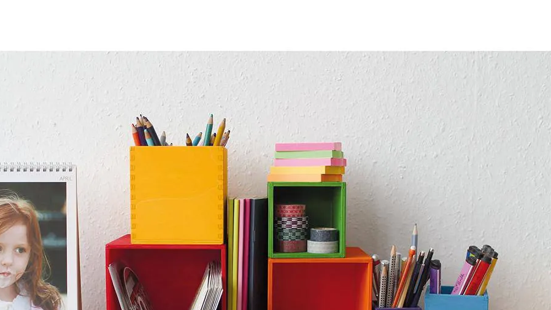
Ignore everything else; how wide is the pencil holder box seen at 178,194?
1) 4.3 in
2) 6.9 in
1)
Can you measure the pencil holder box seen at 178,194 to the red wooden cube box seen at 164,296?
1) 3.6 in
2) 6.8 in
2)
